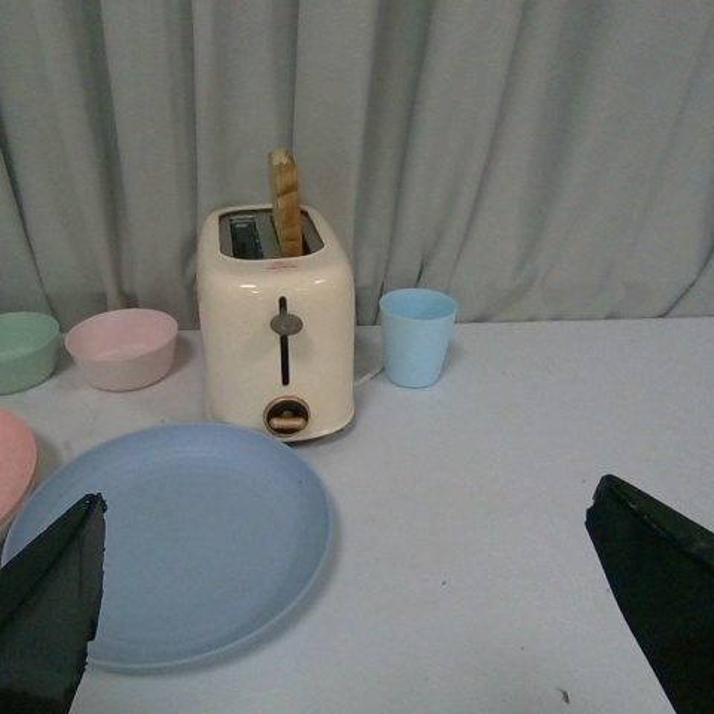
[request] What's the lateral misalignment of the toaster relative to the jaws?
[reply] left by 0.6 cm
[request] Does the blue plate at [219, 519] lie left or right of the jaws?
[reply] left
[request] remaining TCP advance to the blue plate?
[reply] 25.3 cm
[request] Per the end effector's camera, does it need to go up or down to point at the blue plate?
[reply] down
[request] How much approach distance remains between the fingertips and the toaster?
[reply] 33.1 cm
